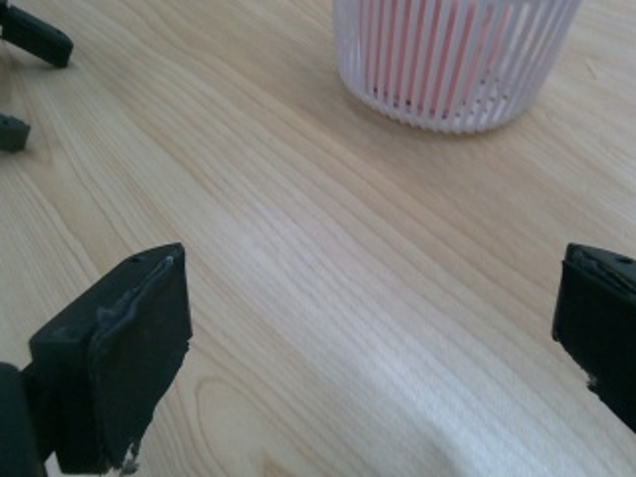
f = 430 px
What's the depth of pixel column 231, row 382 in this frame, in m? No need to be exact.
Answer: Roughly 0.18 meters.
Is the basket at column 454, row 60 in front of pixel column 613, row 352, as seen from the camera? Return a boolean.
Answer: False
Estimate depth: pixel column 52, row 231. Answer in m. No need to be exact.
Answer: Roughly 0.23 meters.
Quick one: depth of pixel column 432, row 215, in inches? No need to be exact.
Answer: Roughly 8 inches.
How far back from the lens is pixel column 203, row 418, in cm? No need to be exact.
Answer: Roughly 17 centimeters.
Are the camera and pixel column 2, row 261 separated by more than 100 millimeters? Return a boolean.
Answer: True
